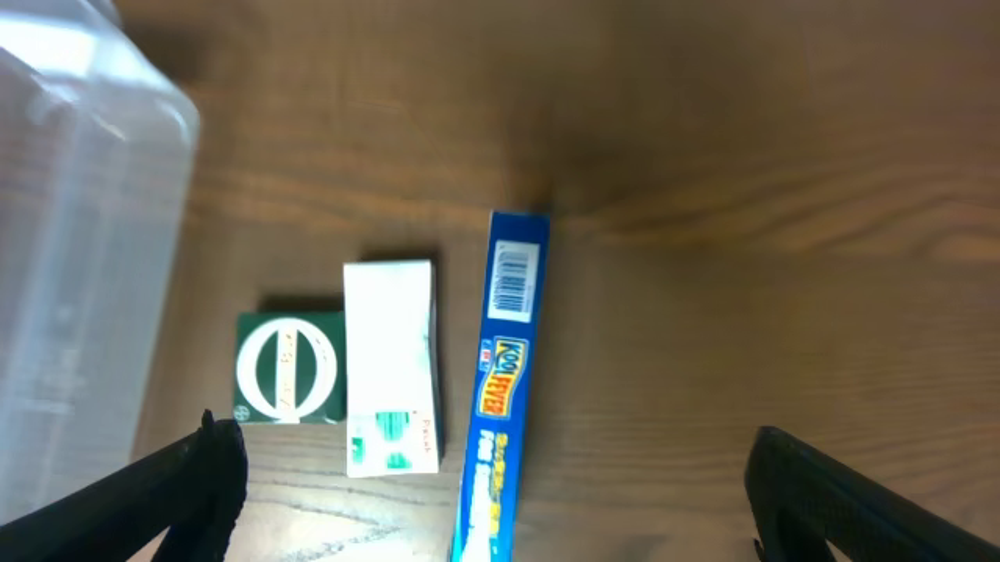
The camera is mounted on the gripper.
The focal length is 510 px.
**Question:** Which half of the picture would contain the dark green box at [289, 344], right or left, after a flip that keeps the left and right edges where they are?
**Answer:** Left.

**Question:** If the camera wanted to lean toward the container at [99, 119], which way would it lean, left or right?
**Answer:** Left.

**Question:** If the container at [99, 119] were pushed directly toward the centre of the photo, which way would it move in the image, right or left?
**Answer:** Right.

